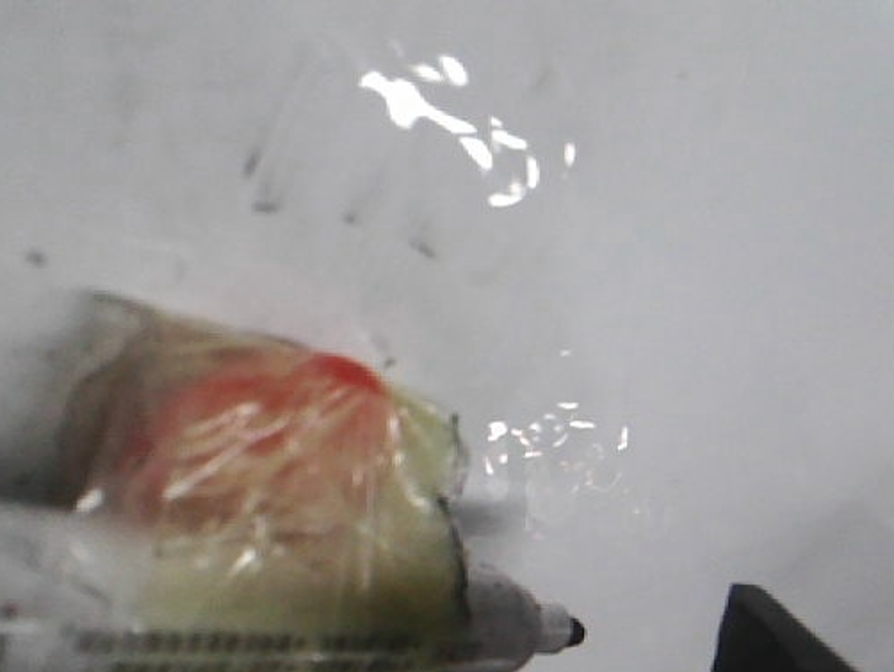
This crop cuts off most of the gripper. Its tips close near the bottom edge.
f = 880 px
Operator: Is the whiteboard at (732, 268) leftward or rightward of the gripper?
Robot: right
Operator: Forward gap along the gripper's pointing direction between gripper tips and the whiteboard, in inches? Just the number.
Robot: 1.2
